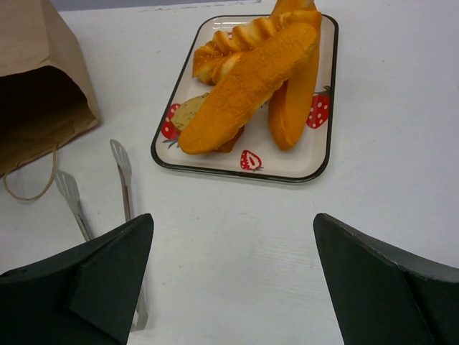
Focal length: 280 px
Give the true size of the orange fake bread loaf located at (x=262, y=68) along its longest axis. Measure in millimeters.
221 mm
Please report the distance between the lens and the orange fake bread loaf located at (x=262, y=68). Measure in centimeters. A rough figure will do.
35 cm
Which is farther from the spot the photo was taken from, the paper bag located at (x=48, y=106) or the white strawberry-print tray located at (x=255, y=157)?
the paper bag
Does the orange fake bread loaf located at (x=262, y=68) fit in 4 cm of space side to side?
no
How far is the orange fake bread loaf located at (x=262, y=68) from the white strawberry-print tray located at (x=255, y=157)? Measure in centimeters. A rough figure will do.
12 cm
